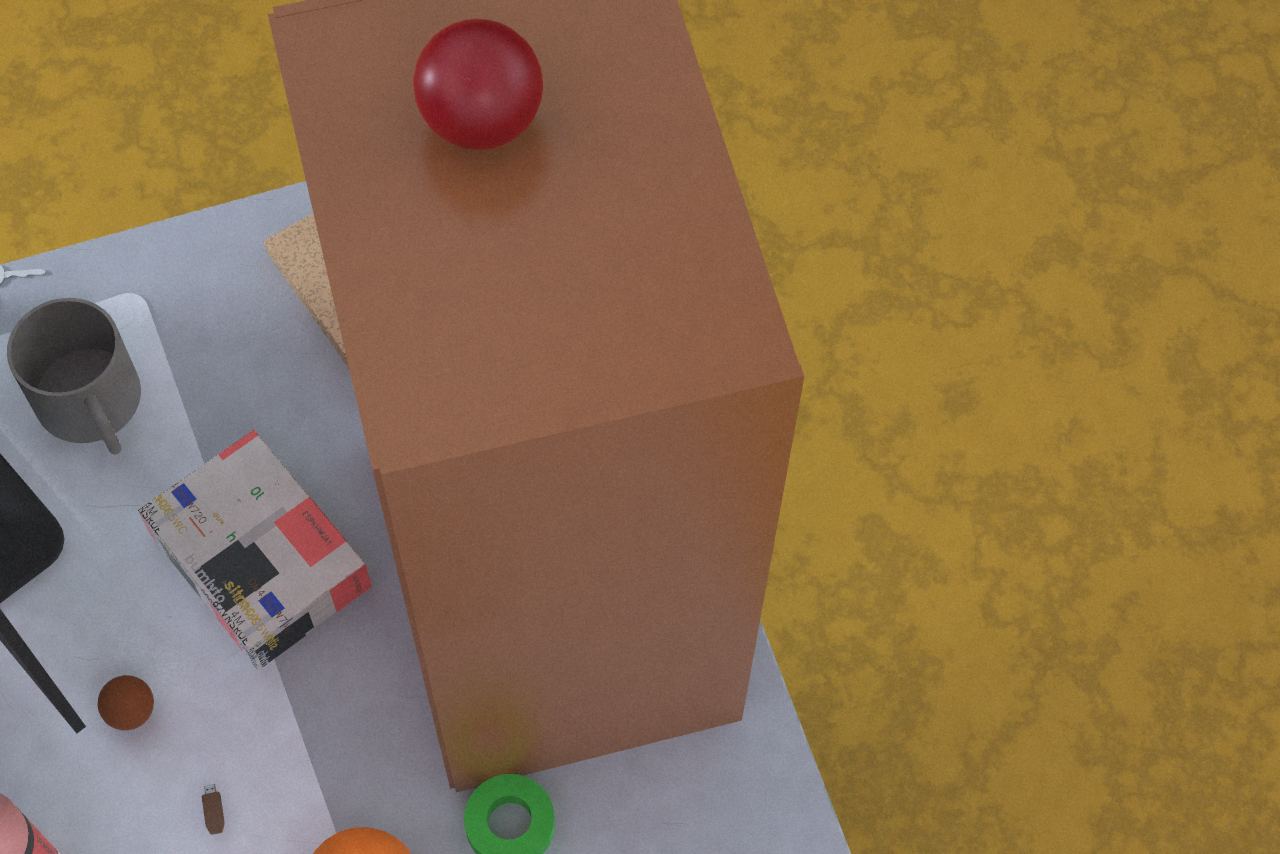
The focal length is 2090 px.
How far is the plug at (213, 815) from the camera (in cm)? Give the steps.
Physical size ~ 3.4 cm
Endpoints: (209, 785), (216, 833)
Size in the image = sqrt((216 - 209)**2 + (833 - 785)**2) = 49 px
Distance = focal length * physical size / size in the image = 2090 * 3.4 / 49 = 145.0 cm
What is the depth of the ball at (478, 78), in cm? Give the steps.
Physical size ~ 6.5 cm
Endpoints: (478, 19), (478, 149)
Size in the image = 149 - 19 = 130 px
Distance = focal length * physical size / size in the image = 2090 * 6.5 / 130 = 104.5 cm
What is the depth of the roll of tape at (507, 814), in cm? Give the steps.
Physical size ~ 6.3 cm
Endpoints: (464, 814), (553, 814)
Size in the image = 553 - 464 = 89 px
Distance = focal length * physical size / size in the image = 2090 * 6.3 / 89 = 147.9 cm
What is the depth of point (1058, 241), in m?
2.462
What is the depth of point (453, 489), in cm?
105.7
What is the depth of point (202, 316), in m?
1.686
